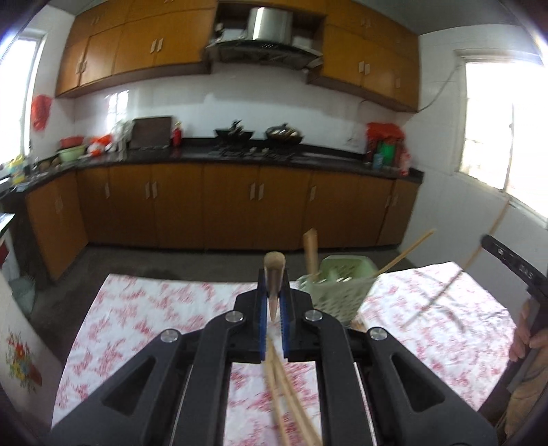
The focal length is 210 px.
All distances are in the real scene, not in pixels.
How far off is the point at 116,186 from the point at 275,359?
1.56m

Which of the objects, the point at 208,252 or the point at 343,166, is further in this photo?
the point at 208,252

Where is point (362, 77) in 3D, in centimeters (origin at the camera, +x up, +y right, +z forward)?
(123.9, 76.1, 133.9)

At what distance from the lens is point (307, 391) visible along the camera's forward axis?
0.25m

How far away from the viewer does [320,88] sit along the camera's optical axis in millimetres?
1677

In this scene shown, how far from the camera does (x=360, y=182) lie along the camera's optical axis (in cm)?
154.3

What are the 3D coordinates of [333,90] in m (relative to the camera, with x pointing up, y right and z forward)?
(1.299, 0.588, 1.694)

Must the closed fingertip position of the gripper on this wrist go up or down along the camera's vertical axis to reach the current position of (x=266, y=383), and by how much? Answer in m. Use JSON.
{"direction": "down", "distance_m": 0.215}

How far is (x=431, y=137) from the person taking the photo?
4.708 ft

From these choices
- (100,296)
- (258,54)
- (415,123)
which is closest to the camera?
(100,296)

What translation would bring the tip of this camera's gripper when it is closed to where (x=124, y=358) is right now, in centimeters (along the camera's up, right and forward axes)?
(-19.4, -25.4, 10.7)

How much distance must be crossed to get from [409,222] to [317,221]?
1057 mm

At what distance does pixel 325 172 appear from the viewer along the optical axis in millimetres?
1463

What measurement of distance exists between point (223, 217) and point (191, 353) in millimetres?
1456

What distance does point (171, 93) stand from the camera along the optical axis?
1476 millimetres

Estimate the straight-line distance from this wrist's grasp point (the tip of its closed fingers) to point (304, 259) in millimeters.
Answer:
1595

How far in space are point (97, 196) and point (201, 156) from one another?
3.035ft

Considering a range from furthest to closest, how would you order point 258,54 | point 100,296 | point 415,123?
point 415,123
point 258,54
point 100,296

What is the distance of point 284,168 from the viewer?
1.40 meters

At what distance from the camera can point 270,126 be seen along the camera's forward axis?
1.77m

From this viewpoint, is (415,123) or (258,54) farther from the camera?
(415,123)

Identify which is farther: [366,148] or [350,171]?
[366,148]

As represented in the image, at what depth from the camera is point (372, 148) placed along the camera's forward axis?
6.135 feet

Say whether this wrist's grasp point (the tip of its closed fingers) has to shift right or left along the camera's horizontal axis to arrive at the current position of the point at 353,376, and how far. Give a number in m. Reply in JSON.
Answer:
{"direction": "right", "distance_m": 0.024}

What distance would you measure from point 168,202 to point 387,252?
2.03 metres

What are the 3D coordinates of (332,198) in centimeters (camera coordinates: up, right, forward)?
(19.3, 46.0, 156.6)

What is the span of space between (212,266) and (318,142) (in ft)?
4.84
